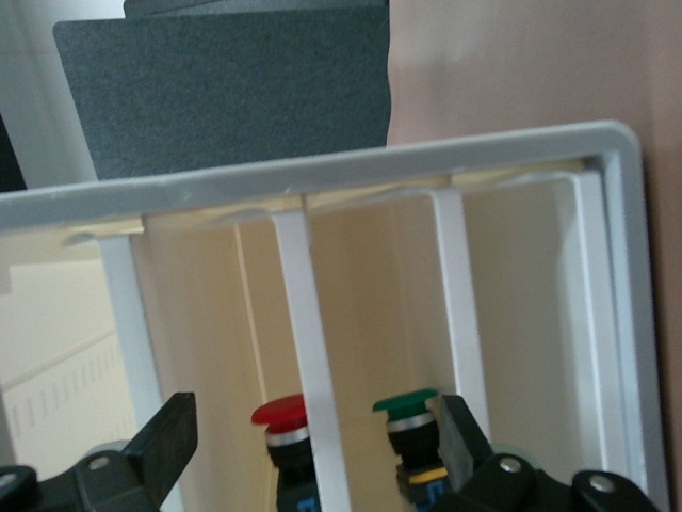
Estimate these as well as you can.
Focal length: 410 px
Which is farther from the spot the photo was taken from, the cabinet at [320, 176] or the surface at [601, 66]? Answer in JSON. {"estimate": "surface at [601, 66]"}
How far away from the viewer does the red-capped button at [283, 416] sit (centimeters)? Answer in JSON. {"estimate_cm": 21.3}
Has the green-capped button at [410, 412] got more than 30 cm of space between it and the camera? Answer in JSON. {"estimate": false}
What's the 3D distance the red-capped button at [283, 416] to the cabinet at [320, 176] (centimeters)? Answer in JSON. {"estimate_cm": 12.7}
Along the viewing direction, how far away is the surface at [373, 368] (centimeters)? Answer in JSON. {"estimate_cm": 25.5}
Who is nearer to the camera, the surface at [401, 380] or the surface at [328, 367]? Answer in JSON. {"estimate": "surface at [328, 367]"}
